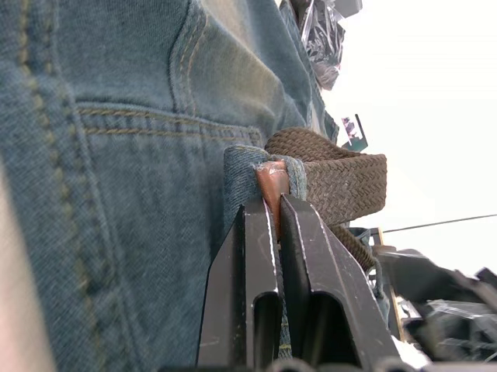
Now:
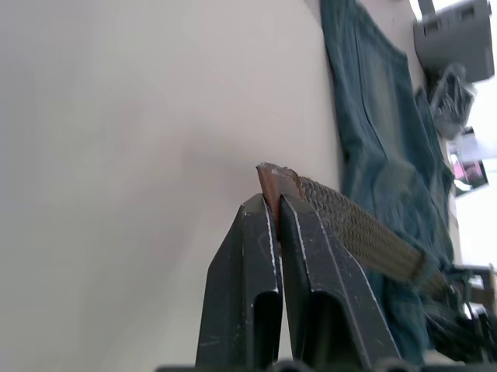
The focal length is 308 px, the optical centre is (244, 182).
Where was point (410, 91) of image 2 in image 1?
out of view
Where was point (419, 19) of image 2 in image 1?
out of view
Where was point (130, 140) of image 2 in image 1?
out of view
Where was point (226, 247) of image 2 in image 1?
on the gripper
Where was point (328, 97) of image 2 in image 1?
out of view
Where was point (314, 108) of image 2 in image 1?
out of view
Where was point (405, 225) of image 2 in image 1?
hidden
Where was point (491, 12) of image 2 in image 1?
out of view
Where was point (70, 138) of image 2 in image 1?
out of view
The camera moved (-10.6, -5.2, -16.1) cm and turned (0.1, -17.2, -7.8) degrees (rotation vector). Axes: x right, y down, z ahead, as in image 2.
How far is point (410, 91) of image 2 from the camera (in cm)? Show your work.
Match in image 1: out of view, so can't triangulate
Estimated depth: about 42.7 cm
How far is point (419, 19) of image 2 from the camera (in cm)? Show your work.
Match in image 1: out of view, so can't triangulate
Estimated depth: about 58.6 cm
